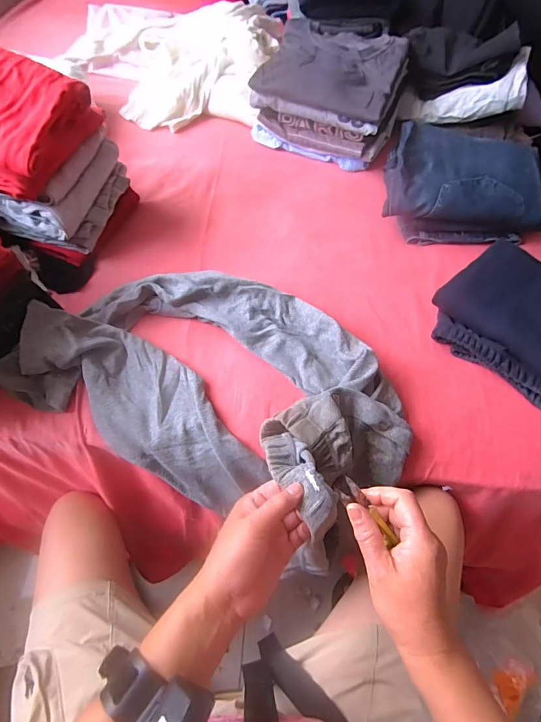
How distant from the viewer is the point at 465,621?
0.832 metres

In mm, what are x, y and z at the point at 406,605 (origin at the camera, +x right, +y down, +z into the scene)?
(104, 189, 298)

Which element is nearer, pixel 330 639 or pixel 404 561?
pixel 404 561

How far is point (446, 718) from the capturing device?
27.7cm

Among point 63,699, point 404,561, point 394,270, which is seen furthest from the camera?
point 394,270

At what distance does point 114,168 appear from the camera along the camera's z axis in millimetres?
668

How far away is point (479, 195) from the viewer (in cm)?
66.6

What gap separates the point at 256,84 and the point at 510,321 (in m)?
0.635

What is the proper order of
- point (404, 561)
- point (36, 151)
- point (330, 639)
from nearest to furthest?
point (404, 561) → point (330, 639) → point (36, 151)

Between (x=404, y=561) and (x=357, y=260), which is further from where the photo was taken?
(x=357, y=260)

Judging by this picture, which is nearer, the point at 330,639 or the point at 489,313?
the point at 330,639

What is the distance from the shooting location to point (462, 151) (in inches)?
27.42

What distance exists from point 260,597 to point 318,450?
162mm

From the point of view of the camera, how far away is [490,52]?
0.762 m

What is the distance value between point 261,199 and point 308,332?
321 mm

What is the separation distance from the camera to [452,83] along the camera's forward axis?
797 mm

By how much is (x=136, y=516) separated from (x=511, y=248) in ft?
2.422

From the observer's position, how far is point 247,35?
0.892m

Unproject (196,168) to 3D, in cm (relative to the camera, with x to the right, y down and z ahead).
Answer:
(-15.4, -39.7, 80.3)

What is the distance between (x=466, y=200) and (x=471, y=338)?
10.19 inches

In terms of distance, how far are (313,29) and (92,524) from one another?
40.07 inches

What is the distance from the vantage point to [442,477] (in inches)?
20.36

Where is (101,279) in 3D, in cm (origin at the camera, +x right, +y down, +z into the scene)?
(-28.7, -13.9, 65.7)
